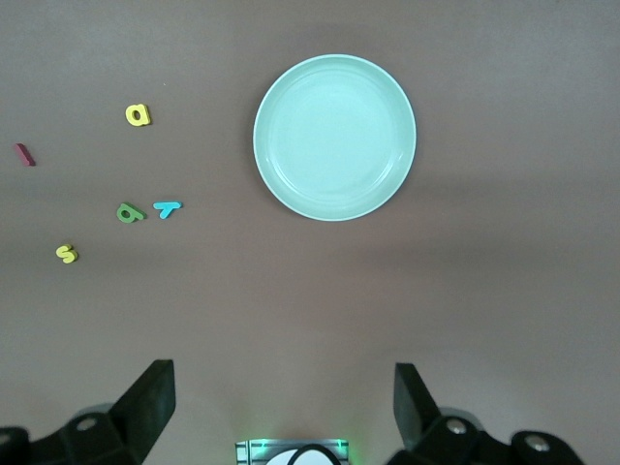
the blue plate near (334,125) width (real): 19.7 cm.
